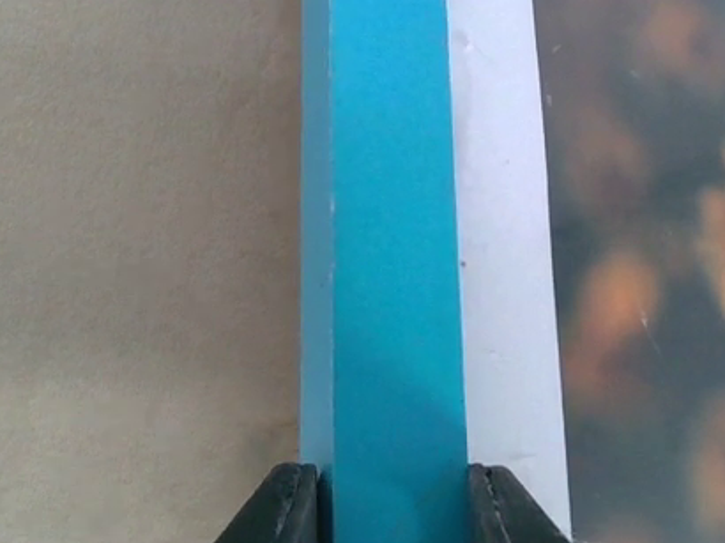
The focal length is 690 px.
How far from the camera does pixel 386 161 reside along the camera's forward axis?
88mm

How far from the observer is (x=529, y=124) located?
17.7 cm

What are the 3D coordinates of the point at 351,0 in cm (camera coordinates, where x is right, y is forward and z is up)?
(-0.1, 8.9, 3.5)

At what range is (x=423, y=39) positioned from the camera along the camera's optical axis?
9.0 cm

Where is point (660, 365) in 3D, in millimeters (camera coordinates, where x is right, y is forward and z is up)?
(77, 177, -24)

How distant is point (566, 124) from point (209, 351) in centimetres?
11.0

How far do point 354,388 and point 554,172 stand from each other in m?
0.11

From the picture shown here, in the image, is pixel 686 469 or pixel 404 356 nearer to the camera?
pixel 404 356

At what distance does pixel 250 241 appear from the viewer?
0.18m

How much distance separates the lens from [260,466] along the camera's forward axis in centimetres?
17.7

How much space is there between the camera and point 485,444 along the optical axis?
16.4 cm

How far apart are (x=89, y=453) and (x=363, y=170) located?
4.76 inches

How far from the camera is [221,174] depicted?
0.601 feet

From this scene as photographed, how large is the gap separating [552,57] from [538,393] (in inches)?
3.47

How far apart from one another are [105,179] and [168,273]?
0.03 metres

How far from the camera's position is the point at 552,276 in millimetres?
175

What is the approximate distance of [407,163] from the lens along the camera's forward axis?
8.8 cm

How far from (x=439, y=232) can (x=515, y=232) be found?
90 mm

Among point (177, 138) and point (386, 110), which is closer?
point (386, 110)

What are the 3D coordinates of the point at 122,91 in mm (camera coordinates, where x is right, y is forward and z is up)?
(-63, 181, 47)

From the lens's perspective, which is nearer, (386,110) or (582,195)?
(386,110)
